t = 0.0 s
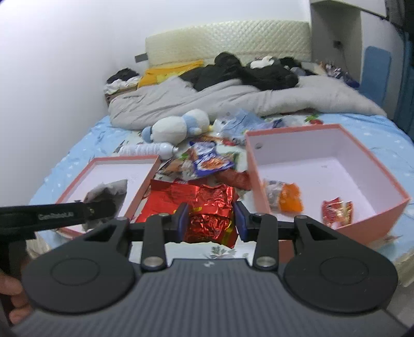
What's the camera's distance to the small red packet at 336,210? 361 mm
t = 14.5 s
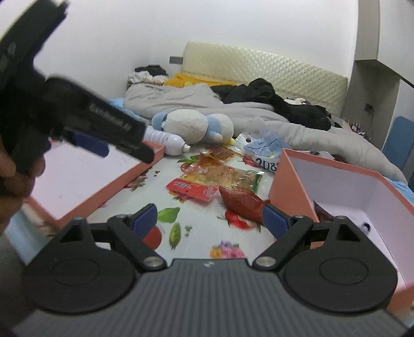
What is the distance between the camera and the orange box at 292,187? 285 mm
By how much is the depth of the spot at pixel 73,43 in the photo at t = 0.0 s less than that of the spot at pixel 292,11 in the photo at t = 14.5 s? 274 mm
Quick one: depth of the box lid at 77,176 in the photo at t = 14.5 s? 364 mm
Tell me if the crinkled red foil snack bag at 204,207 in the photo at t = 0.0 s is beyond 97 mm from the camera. yes
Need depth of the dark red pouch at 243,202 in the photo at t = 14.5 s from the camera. 353 mm
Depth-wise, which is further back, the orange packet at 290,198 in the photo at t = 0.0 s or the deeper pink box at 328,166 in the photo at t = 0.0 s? the deeper pink box
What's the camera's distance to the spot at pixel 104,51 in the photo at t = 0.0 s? 1715 mm
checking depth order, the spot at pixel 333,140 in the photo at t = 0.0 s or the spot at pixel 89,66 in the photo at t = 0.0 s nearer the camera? the spot at pixel 333,140 in the photo at t = 0.0 s
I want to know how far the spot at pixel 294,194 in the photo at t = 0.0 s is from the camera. 422 mm
